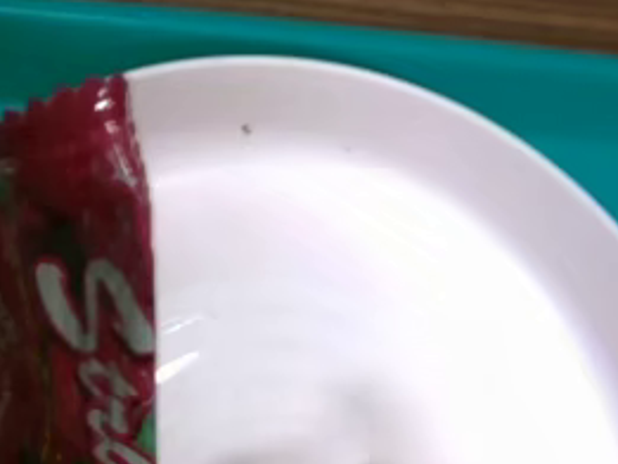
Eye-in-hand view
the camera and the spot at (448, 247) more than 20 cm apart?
no
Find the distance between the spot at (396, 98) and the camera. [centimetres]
15.3
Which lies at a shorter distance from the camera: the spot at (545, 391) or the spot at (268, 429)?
spot at (268, 429)
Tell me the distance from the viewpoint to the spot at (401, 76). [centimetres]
17.2
